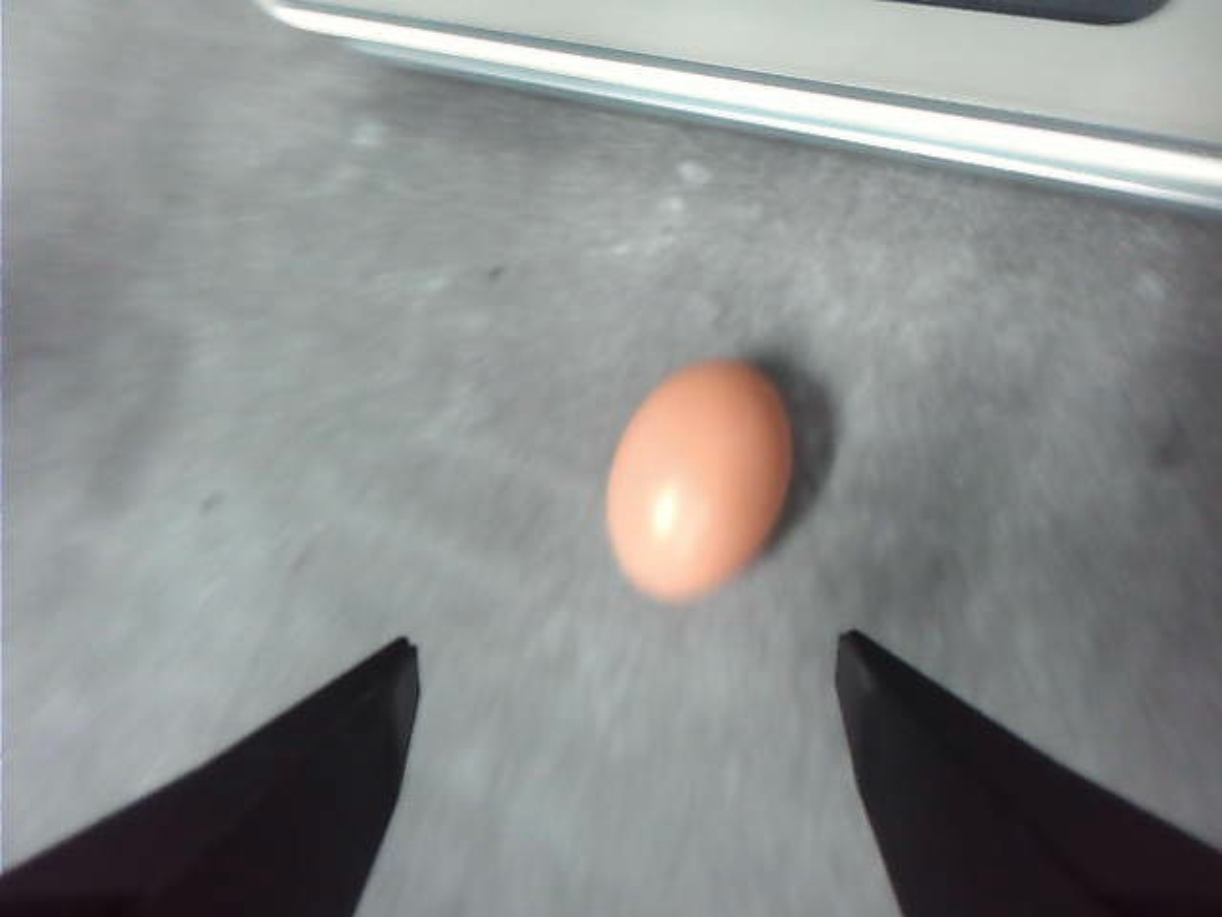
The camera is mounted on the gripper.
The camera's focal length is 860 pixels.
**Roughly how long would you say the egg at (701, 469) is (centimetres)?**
It comes to about 6.1 cm.

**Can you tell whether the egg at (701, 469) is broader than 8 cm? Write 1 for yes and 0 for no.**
0

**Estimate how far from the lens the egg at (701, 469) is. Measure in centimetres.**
Roughly 19.7 cm.

